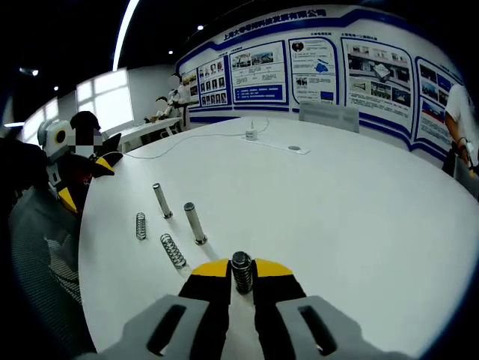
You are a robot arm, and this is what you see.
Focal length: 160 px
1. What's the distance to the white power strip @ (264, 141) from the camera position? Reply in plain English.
The depth of the white power strip @ (264, 141) is 54 centimeters.
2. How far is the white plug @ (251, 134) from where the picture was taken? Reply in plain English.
The camera is separated from the white plug @ (251, 134) by 53 centimeters.
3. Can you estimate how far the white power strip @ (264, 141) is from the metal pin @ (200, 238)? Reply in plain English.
Going straight from the metal pin @ (200, 238) to the white power strip @ (264, 141) covers 44 centimeters.
